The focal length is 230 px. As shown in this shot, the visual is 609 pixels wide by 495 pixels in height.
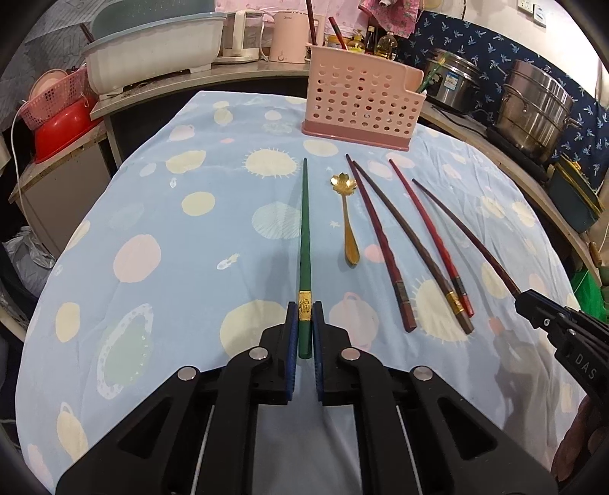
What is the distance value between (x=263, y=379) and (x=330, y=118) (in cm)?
35.3

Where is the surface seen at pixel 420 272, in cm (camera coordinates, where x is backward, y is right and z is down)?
(-18.4, 9.9, 2.2)

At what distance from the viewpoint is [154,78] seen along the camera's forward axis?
0.42 meters

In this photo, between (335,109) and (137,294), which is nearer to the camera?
(137,294)

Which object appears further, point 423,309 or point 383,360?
point 423,309

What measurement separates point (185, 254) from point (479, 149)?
67.6 cm

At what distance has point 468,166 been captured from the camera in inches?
13.93

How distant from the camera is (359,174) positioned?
272mm

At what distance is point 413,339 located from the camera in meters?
0.14

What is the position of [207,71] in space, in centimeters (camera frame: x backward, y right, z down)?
(-47.2, -26.9, -48.7)

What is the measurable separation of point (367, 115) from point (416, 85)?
4.55 inches

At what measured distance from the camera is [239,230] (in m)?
0.19

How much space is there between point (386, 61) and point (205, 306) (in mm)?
357

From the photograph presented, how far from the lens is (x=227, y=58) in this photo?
1.856 feet

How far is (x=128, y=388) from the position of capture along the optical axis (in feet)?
0.30

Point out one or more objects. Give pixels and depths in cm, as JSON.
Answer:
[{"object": "blue spotted cloth", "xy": [160, 213], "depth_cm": 19.0}, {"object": "brown chopstick", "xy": [417, 245], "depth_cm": 20.1}, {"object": "bright red chopstick", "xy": [438, 240], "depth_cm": 21.0}, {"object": "dark red chopstick", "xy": [381, 244], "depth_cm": 19.7}, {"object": "pink utensil basket", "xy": [362, 103], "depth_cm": 29.2}]

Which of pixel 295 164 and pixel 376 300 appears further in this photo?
pixel 295 164

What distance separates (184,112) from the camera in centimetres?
35.3
